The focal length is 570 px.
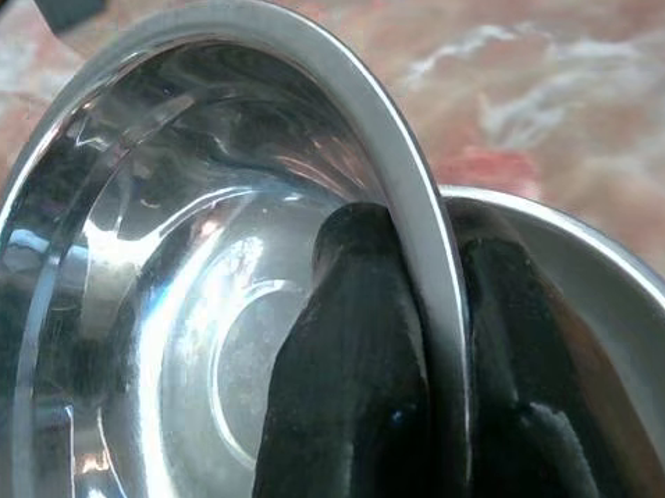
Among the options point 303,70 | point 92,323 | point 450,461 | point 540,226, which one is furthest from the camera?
point 540,226

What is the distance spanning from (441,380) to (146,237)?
0.377 ft

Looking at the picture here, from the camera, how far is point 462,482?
0.061 m

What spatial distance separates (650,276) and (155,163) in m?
0.143

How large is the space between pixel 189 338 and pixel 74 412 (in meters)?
0.039

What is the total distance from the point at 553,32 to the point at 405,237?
25.0 centimetres

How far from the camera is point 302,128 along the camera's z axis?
0.118m

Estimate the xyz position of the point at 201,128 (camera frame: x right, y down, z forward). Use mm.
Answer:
(-32, -30, 139)

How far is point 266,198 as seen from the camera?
14.1 centimetres

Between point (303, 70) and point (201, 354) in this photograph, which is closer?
point (303, 70)

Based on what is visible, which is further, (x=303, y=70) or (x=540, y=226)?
(x=540, y=226)

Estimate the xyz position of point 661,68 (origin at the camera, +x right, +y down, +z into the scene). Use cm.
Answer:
(13.9, -7.6, 23.3)

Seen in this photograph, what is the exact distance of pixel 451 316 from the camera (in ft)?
0.209

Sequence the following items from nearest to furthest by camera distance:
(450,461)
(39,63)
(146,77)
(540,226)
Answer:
(450,461), (146,77), (540,226), (39,63)

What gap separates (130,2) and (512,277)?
0.596m

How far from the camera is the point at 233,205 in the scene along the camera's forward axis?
5.78 inches

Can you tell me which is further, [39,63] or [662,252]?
[39,63]

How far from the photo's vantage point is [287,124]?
0.396 ft

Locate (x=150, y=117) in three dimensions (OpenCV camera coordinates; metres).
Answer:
(-0.045, -0.033, 0.139)

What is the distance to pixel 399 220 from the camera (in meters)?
0.071

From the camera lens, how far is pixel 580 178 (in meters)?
0.215

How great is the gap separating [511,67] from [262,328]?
0.199 m

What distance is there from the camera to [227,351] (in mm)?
143
